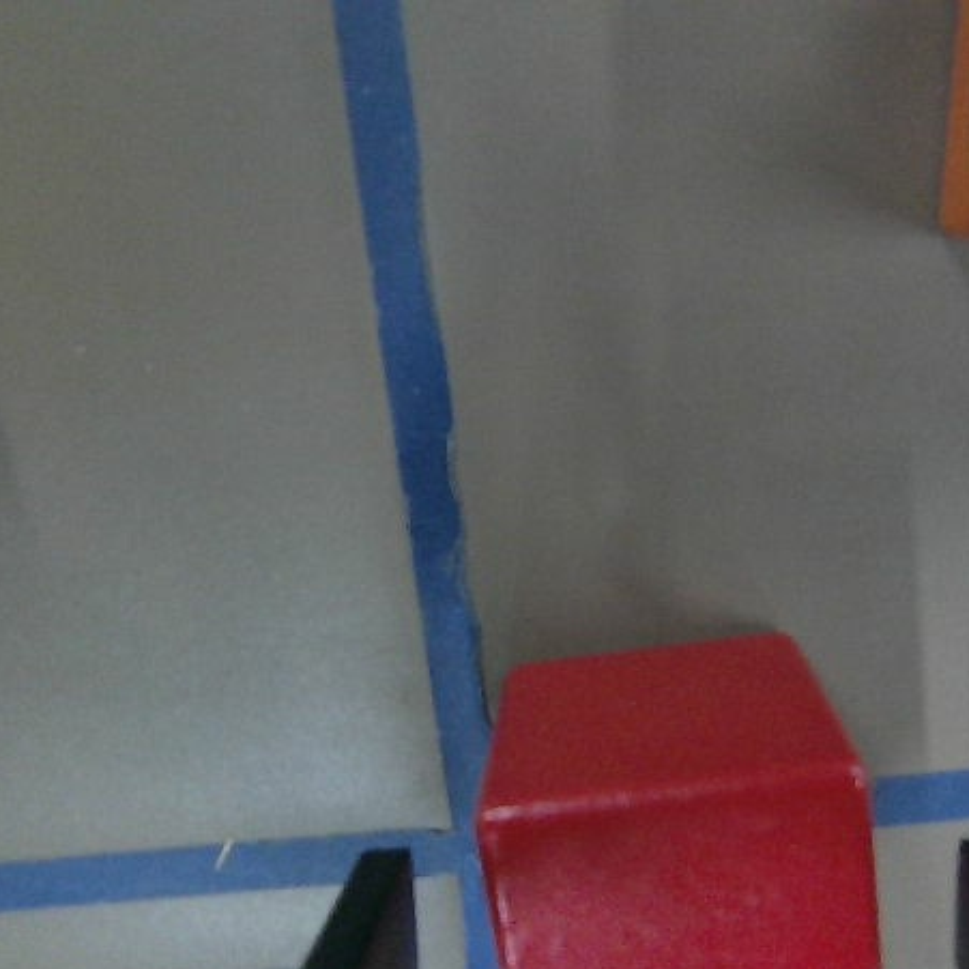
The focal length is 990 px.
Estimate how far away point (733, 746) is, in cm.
13.0
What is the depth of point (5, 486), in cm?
16.0
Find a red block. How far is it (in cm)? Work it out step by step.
Location: (675, 811)
Edge pixels: (484, 857), (868, 829)
Apparent span = √((868 − 484)² + (857 − 829)²) = 385 px
Real span ≈ 4.8 cm
Depth = focal length × real span / apparent span = 990 × 4.8 / 385 = 12.3 cm
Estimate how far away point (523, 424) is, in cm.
15.9
